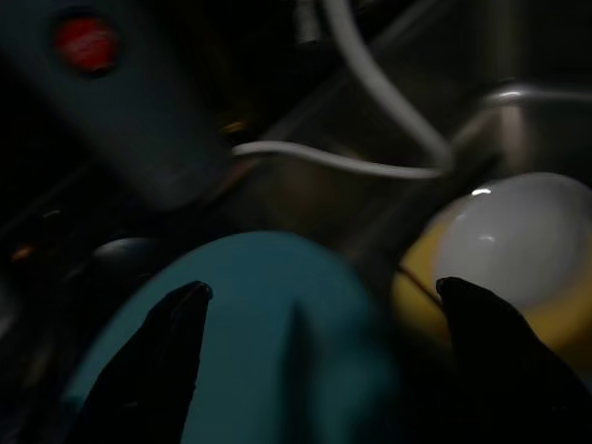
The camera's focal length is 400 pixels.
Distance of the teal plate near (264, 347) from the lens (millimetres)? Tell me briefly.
About 176 mm.
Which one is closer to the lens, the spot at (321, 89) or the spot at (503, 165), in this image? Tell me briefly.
the spot at (321, 89)
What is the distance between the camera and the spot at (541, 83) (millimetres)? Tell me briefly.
About 548 mm from the camera.
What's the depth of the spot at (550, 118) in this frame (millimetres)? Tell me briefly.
Depth: 537 mm.
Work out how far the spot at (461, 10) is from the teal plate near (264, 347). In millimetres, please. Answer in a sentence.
I'd say 503 mm.
